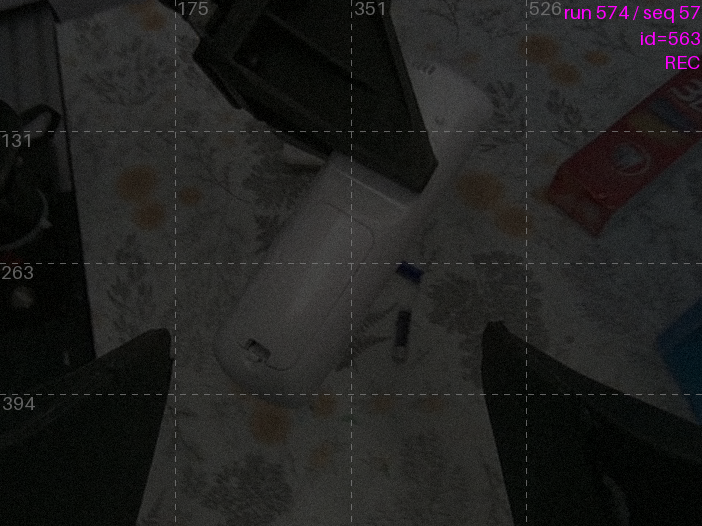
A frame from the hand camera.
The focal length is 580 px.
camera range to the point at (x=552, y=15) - 587 millimeters.
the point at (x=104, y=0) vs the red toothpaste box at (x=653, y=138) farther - The point at (x=104, y=0).
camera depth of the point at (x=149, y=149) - 531 millimeters.
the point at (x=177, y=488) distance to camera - 384 millimeters.
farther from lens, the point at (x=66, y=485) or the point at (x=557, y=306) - The point at (x=557, y=306).
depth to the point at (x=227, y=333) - 210 millimeters.
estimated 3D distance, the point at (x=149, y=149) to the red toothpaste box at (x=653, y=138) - 432 millimeters.
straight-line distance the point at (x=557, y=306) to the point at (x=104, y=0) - 598 millimeters.
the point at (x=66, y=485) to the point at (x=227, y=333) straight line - 121 millimeters.
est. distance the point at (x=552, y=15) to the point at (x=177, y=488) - 555 millimeters.
